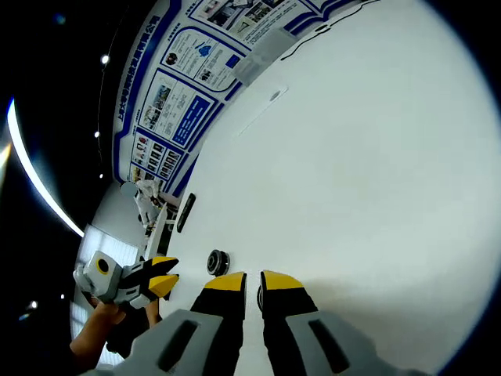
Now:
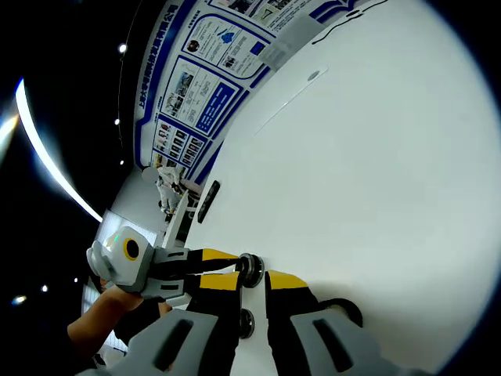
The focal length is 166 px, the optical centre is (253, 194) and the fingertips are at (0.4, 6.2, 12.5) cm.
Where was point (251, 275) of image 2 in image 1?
[217, 271]
